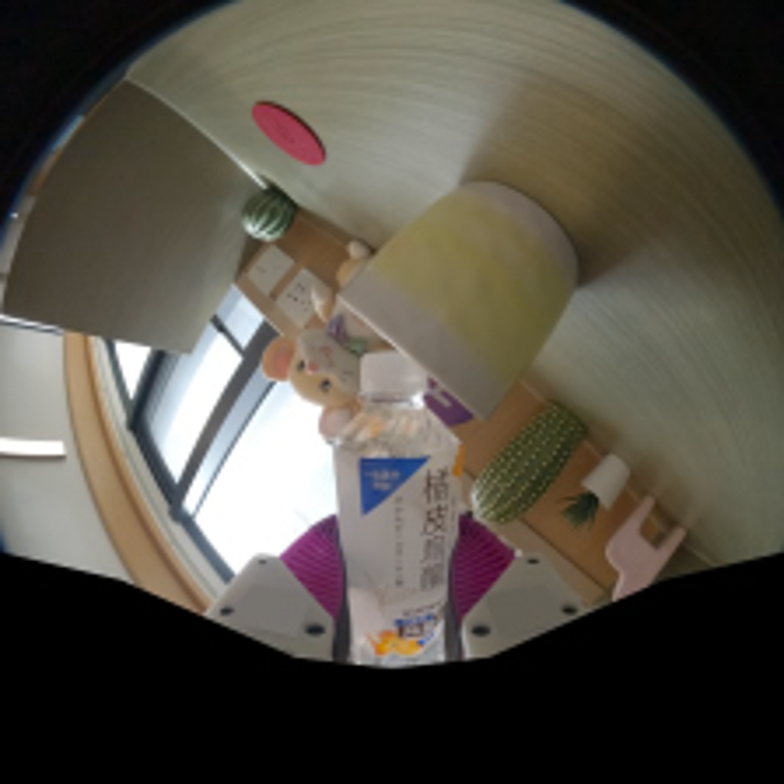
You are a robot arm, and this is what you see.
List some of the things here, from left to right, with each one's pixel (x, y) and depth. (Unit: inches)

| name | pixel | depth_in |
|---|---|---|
| green cactus | [267, 215] | 16.4 |
| white power socket | [274, 264] | 21.5 |
| white power socket | [295, 302] | 20.7 |
| plush mouse toy | [323, 365] | 15.7 |
| yellow and white cup | [474, 285] | 4.0 |
| green cactus | [547, 442] | 13.6 |
| small white potted plant | [603, 484] | 11.9 |

